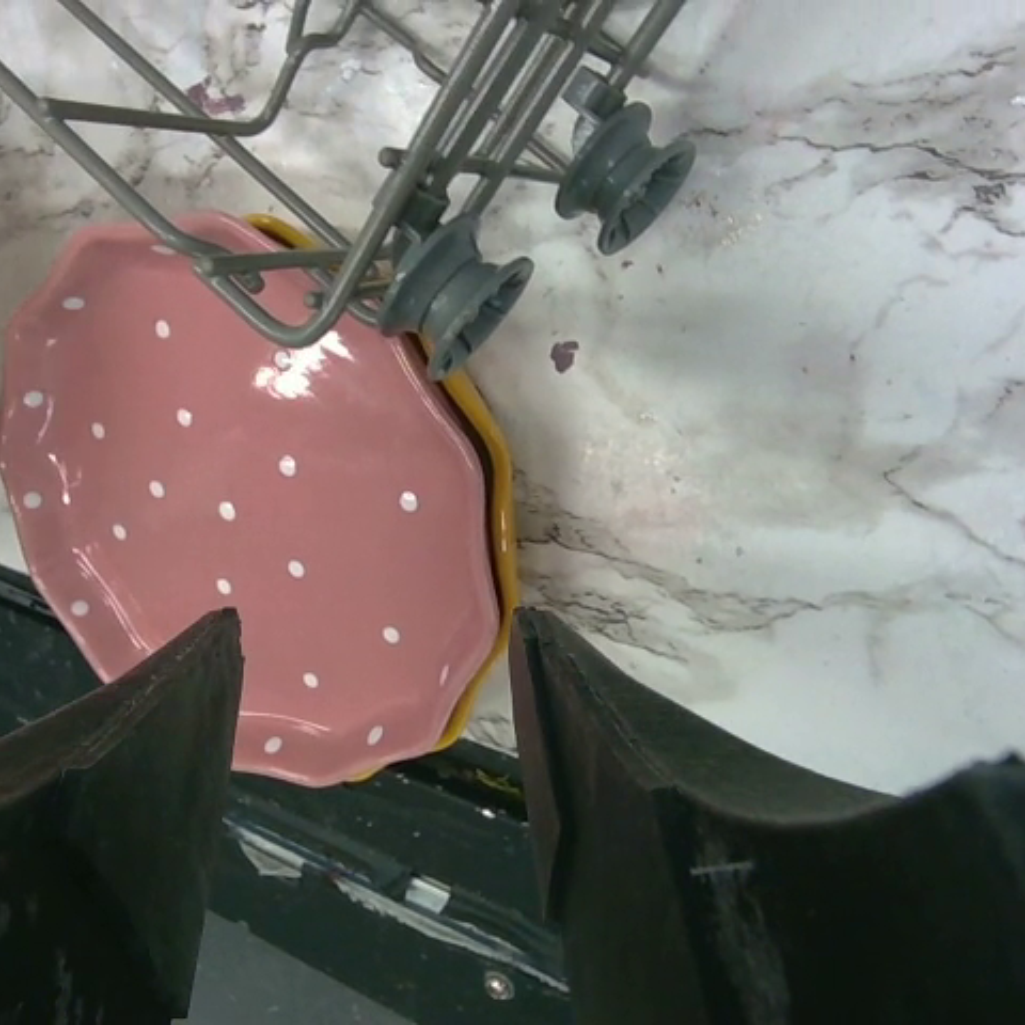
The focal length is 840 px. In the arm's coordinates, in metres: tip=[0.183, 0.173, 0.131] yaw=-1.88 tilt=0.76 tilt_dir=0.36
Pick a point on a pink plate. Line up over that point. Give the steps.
Pink plate: at (195, 468)
Where the gripper would land: (601, 478)
Gap right in the picture ≈ -0.132 m
Gap up in the picture ≈ -0.004 m
Picture right, in the arm's axes = (cos(yaw), sin(yaw)) = (cos(-1.88), sin(-1.88)) = (-0.304, -0.953)
Picture up, in the arm's axes = (-sin(yaw), cos(yaw)) = (0.953, -0.304)
Move = gap right * picture right + gap up * picture up = -0.132 * (-0.304, -0.953) + (-0.004) * (0.953, -0.304) = (0.036, 0.127) m
New position = tip + move = (0.183, 0.173) + (0.036, 0.127) = (0.219, 0.300) m
Distance to move = sqrt(0.036^2 + 0.127^2) = 0.132 m
Lined up before moving (within 0.02 m)? 0.132 >= 0.02, so no
